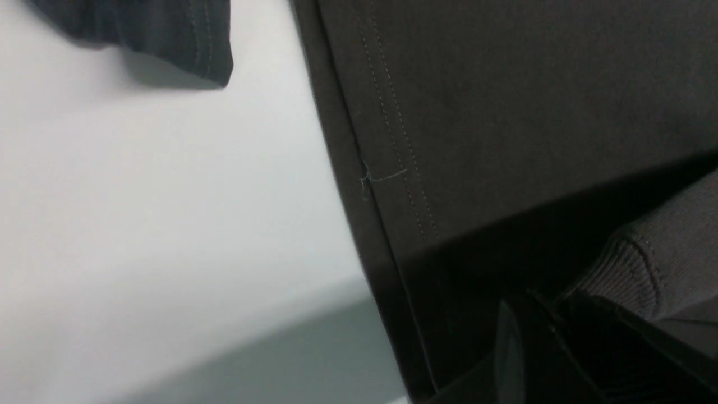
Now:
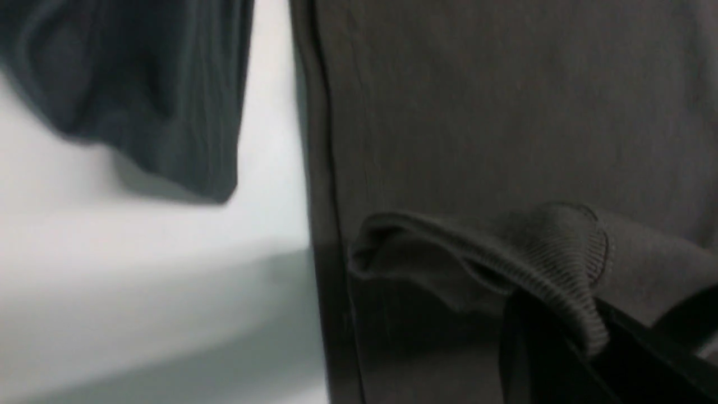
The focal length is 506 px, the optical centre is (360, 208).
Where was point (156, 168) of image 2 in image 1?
[143, 47]
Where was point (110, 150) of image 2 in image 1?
[118, 48]
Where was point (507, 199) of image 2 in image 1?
[526, 46]
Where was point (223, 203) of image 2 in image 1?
[224, 85]
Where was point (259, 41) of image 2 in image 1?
out of view
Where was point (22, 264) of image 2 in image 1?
[63, 156]
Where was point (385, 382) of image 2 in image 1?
[412, 243]
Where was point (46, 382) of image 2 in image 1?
[102, 256]
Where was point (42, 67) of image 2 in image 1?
out of view
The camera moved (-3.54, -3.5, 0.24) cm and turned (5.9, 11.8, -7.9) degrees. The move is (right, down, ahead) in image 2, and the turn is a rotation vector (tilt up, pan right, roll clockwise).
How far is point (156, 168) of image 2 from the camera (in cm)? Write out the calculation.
Same point in image 1: (143, 47)
Lens distortion: small
With the camera's turn undone = (143, 47) rotated by (-5.9, -11.8, 7.9) degrees = (40, 50)
Shift in y = 50 - 168 = -118 px
Pixels from centre = 50 - 208 = -158 px
Depth = (focal length × move down - pixels from centre × move ahead) / shift = (506 × (-3.5) - (-158) × 0.24) / (-118) = (-1771 - (-37.92)) / (-118) = -1733.08 / (-118) = 14.7 cm
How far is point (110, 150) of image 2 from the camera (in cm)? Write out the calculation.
Same point in image 1: (118, 48)
Lens distortion: small
With the camera's turn undone = (118, 48) rotated by (-5.9, -11.8, 7.9) degrees = (10, 46)
Shift in y = 46 - 150 = -104 px
Pixels from centre = 46 - 208 = -162 px
Depth = (focal length × move down - pixels from centre × move ahead) / shift = (506 × (-3.5) - (-162) × 0.24) / (-104) = (-1771 - (-38.88)) / (-104) = -1732.12 / (-104) = 16.7 cm
